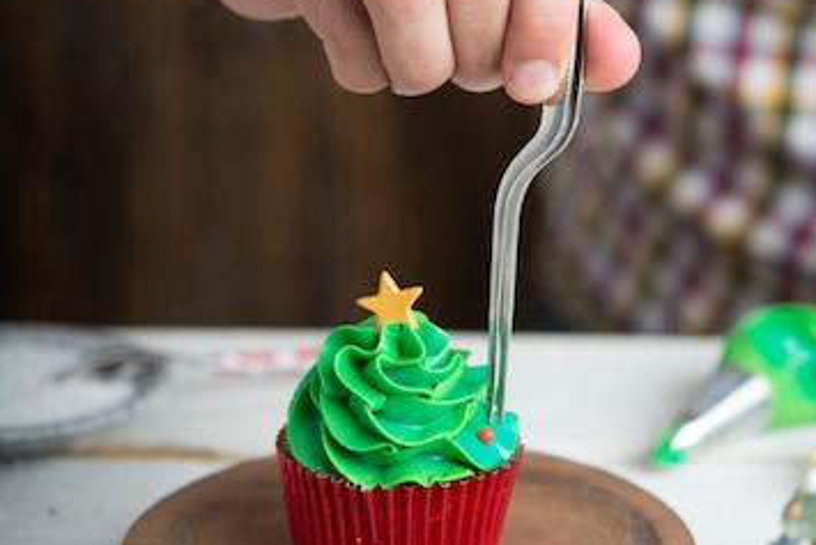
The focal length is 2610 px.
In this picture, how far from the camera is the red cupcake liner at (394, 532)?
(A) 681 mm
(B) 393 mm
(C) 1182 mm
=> A
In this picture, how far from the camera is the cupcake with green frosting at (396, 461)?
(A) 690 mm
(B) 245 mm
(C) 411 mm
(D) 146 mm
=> A
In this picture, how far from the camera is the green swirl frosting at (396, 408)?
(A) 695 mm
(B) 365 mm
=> A
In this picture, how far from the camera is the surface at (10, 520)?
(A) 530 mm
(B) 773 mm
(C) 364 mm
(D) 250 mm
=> B
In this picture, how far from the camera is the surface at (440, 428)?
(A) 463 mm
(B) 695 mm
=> B
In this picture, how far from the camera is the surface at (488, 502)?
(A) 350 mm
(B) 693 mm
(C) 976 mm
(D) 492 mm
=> B
